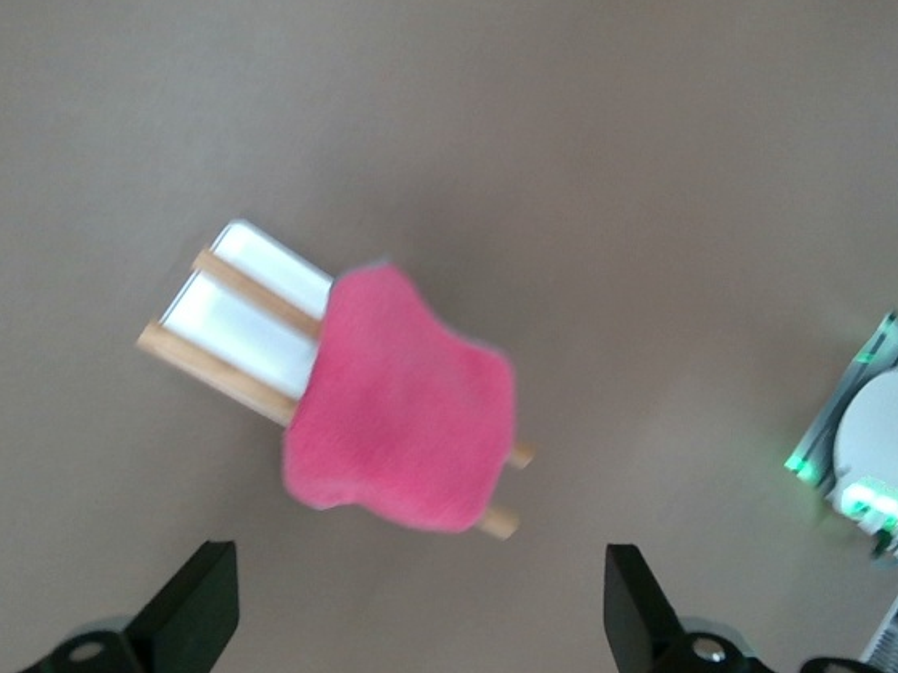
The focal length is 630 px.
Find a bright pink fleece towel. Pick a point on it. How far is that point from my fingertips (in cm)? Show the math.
Where the fingertips would meet: pixel (425, 555), depth ≈ 16.4 cm
Bright pink fleece towel: pixel (400, 432), depth ≈ 35.0 cm
Forward = object depth - fingertip depth = 35.0 - 16.4 = 18.6 cm
Right of the fingertips ≈ -2.5 cm
Down from the fingertips ≈ 0.1 cm
Total distance = √(forward² + right² + down²) = √(18.6² + (-2.5)² + 0.1²) = 18.8 cm
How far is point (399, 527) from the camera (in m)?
0.498
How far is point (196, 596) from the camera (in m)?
0.127
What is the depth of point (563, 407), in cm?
53.0
